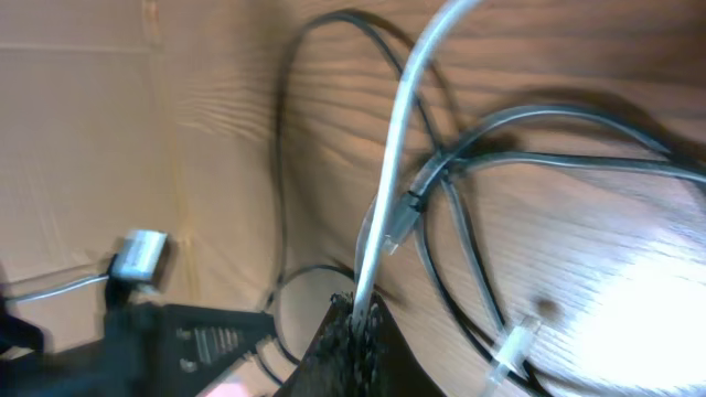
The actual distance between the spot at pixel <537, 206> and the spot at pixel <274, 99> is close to 9 inches.
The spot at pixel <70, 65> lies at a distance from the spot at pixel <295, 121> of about 22 inches.
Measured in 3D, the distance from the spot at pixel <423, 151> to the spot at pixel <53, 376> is 10 inches.
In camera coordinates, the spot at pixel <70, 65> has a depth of 24 inches.
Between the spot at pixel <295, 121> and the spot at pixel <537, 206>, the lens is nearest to the spot at pixel <537, 206>.
